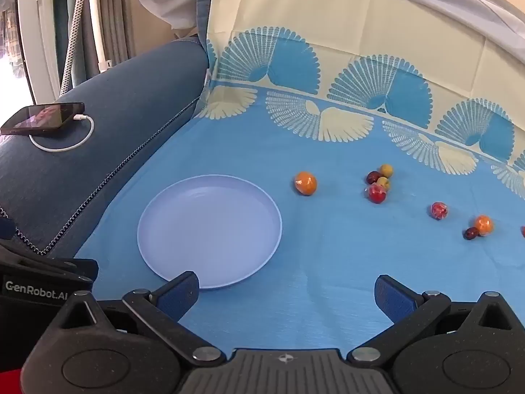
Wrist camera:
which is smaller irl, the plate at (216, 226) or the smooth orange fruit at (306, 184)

The smooth orange fruit

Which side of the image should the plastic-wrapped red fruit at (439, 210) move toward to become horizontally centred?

Left

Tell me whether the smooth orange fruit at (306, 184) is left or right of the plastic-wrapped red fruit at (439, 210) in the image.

Left

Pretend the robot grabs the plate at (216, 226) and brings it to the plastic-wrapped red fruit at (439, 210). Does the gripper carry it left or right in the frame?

Right

